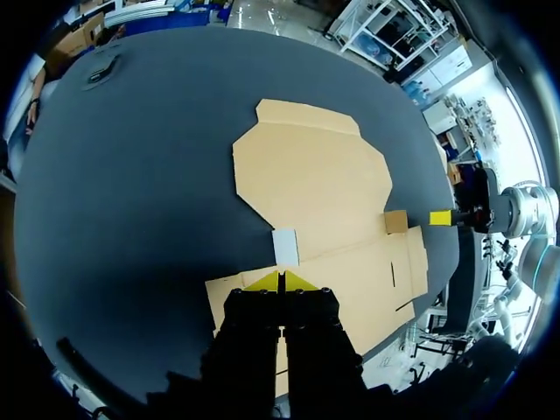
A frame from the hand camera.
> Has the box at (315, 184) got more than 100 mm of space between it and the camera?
Yes
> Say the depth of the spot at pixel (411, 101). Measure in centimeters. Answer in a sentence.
Along the camera's viewing axis, the spot at pixel (411, 101) is 52.0 cm out.
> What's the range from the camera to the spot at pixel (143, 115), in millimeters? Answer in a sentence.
The camera sees the spot at pixel (143, 115) at a depth of 165 mm.
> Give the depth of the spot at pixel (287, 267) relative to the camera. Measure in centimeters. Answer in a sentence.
The depth of the spot at pixel (287, 267) is 19.1 cm.
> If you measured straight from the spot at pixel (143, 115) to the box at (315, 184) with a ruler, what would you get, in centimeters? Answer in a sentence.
distance from the spot at pixel (143, 115) to the box at (315, 184) is roughly 24.1 cm
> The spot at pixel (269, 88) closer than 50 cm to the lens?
Yes
